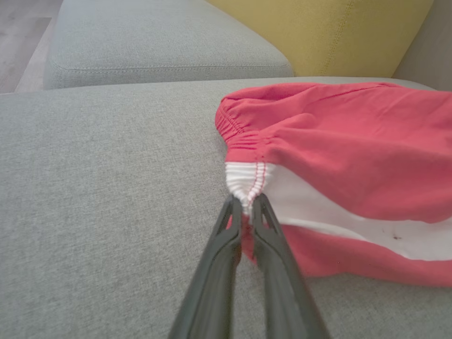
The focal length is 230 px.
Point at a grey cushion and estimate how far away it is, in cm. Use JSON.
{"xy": [129, 41], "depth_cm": 45.2}
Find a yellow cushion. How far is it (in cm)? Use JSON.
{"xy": [341, 38], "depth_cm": 52.8}
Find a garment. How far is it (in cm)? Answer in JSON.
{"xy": [384, 163], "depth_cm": 13.9}
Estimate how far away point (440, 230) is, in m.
0.158
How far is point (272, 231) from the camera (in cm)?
8.0
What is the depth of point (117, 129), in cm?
21.3
